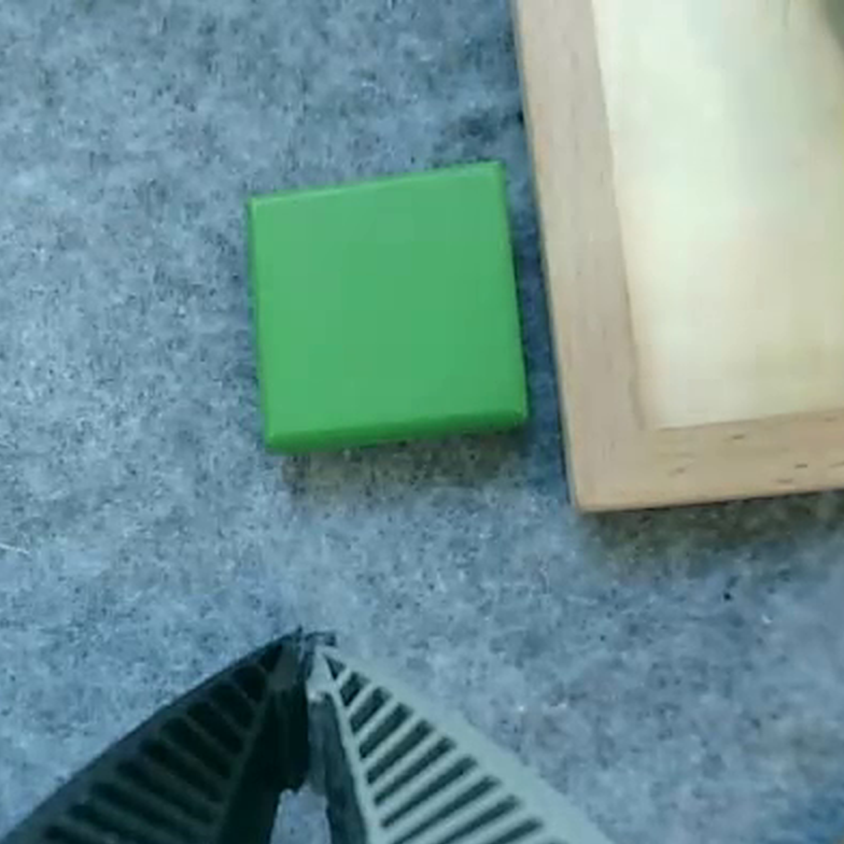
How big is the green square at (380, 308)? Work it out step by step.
Physical size ≈ 3.3 cm
Edge pixels: (256, 322), (515, 294)
Apparent size = √((515 - 256)² + (322 - 294)²) = 261 px
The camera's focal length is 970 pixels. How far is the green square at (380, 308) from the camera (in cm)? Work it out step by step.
Depth = focal length × physical size / apparent size = 970 × 3.3 / 261 = 12.3 cm
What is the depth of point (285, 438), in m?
0.125
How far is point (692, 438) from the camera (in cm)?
11.9
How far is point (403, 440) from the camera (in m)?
0.125
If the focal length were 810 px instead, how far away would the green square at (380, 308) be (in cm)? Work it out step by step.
Depth = focal length × physical size / apparent size = 810 × 3.3 / 261 = 10.2 cm
